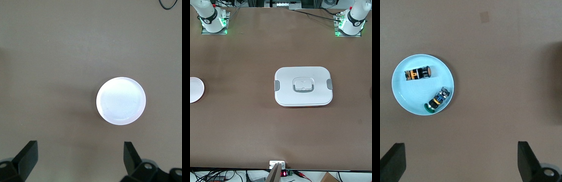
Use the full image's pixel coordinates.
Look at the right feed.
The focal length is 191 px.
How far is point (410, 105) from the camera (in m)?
0.583
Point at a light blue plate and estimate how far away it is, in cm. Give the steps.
Position in the image: (404, 95)
Opposite edges: (391, 84), (454, 84)
Size in the image = 454 - 391 = 63 px
Actual size ≈ 18.6 cm
Depth = focal length × actual size / size in the image = 191 × 18.6 / 63 = 56.4 cm
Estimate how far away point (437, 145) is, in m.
0.608
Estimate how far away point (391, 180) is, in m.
0.126
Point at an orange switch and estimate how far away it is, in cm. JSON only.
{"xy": [418, 73], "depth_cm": 53.3}
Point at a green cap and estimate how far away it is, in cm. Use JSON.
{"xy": [437, 100], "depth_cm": 54.6}
